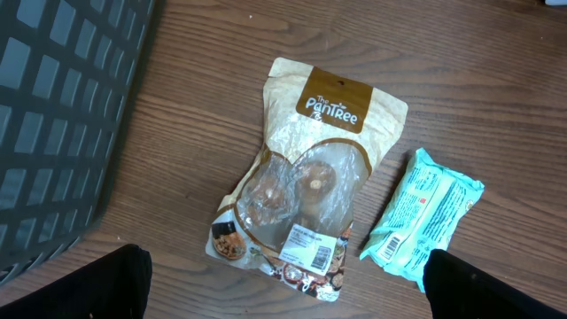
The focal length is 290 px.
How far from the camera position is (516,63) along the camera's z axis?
1.041 ft

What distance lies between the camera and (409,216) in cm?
28.8

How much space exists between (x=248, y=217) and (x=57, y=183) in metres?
0.16

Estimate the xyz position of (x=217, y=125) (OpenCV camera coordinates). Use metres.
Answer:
(-0.074, -0.039, 0.319)

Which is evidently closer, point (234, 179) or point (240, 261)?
point (240, 261)

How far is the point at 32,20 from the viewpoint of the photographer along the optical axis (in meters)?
0.16

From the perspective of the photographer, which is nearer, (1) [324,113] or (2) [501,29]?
(1) [324,113]

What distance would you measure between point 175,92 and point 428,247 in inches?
12.27

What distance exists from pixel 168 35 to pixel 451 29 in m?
0.32

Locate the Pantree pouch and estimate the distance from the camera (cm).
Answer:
[306, 190], 28.1 cm

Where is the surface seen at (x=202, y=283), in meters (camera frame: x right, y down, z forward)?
(-0.090, 0.134, 0.311)

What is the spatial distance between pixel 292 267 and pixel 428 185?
156 mm

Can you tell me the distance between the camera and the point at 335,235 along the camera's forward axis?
0.915ft

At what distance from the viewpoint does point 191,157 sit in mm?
317

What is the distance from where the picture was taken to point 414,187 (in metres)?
0.29

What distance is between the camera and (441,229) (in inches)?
10.94

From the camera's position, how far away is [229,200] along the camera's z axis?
0.957 feet

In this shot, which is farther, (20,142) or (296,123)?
(296,123)
